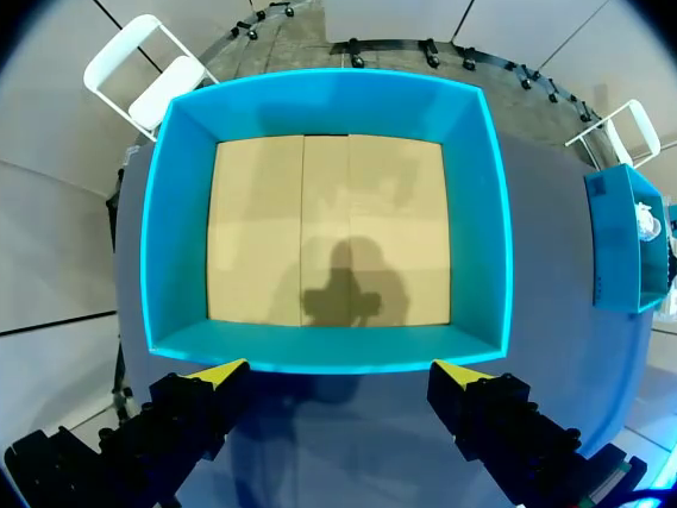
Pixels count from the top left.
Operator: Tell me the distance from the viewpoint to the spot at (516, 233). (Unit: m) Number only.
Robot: 0.345
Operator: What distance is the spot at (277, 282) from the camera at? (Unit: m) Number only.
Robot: 0.337
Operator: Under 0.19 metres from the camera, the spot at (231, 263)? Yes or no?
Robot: No
